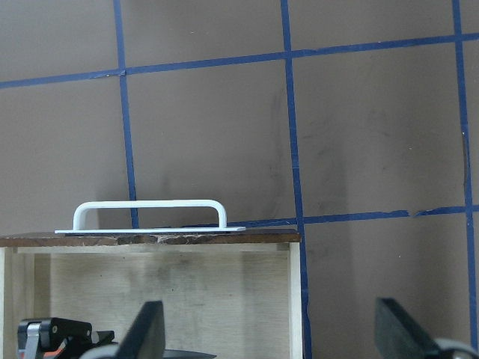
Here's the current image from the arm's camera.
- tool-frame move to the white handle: left 7 inches, up 0 inches and forward 9 inches
